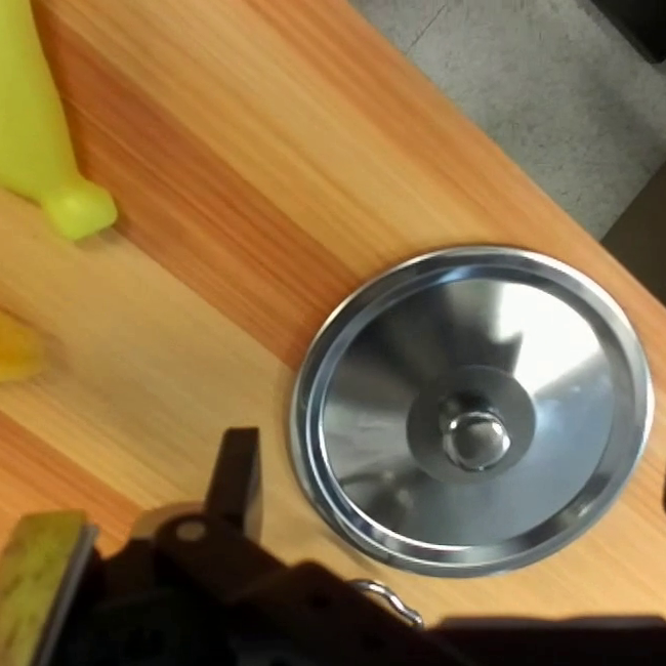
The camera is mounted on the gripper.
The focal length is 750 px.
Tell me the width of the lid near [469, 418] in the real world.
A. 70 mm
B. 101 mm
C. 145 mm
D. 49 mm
B
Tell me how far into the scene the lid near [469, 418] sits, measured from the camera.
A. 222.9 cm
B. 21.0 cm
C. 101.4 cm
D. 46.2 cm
B
